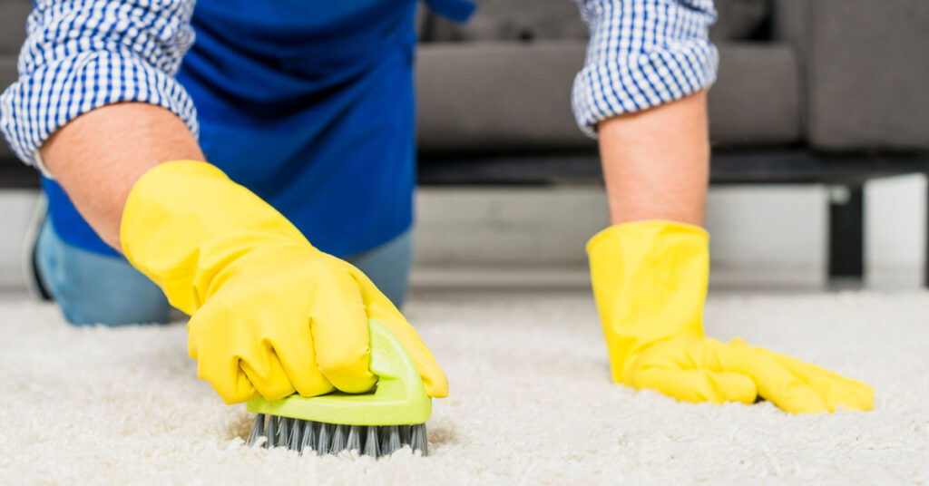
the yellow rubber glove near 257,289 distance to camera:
793 millimeters
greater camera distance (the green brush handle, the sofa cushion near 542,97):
The sofa cushion
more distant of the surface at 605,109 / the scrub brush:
The surface at 605,109
